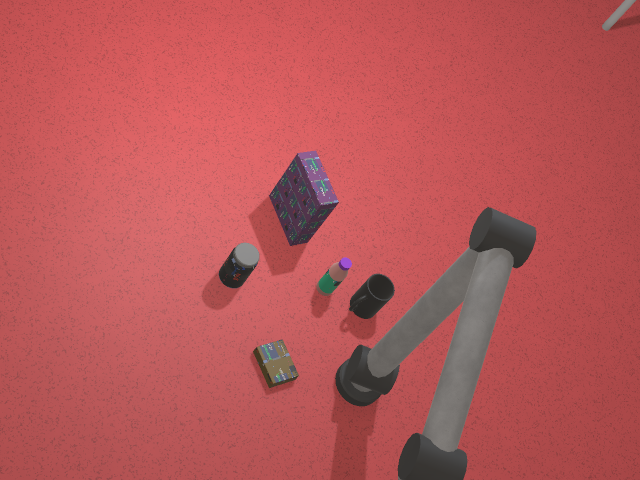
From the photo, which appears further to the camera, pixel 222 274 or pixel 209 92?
pixel 209 92

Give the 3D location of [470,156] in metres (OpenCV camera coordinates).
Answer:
(0.443, -0.246, 3.252)

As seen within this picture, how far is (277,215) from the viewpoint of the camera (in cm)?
287.0

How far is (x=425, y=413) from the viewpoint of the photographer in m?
2.751

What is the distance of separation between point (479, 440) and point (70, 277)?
108.6cm

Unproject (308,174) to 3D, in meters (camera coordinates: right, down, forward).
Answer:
(-0.028, -0.161, 2.709)

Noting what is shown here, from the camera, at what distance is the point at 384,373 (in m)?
2.588

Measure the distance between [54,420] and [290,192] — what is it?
82.4 cm

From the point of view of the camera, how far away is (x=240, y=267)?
8.609ft

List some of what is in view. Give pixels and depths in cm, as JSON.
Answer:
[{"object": "box", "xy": [303, 198], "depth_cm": 274.2}]

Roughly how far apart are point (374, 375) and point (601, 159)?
50.72 inches

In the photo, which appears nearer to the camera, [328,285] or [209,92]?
[328,285]

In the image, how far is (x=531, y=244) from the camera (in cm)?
215.5

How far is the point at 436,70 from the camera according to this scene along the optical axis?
11.077 feet

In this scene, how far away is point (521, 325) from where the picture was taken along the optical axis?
301.1cm

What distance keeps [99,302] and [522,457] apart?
44.43 inches

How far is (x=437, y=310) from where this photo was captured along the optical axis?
2.356 meters

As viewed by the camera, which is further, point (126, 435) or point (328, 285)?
point (328, 285)
